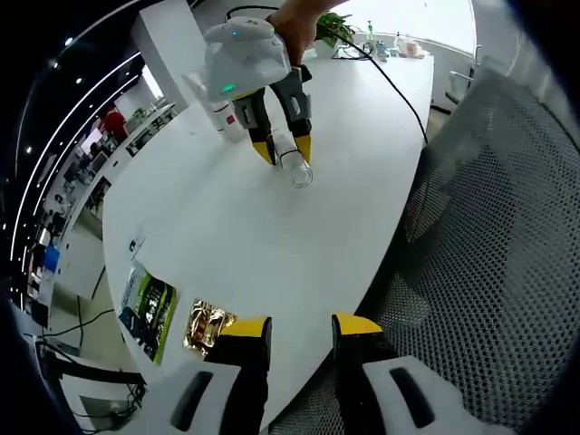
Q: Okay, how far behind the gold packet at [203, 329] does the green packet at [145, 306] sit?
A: 0.028m
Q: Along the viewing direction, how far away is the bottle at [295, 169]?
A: 0.237m
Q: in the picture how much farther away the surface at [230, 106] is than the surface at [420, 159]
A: 0.061m
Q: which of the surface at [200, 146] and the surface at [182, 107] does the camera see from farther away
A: The surface at [182, 107]
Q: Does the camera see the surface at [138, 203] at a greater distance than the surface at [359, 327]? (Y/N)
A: Y
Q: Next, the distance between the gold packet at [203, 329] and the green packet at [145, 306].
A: 0.124m
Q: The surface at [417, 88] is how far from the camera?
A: 0.348m
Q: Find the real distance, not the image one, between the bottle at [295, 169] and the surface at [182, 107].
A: 2.842m
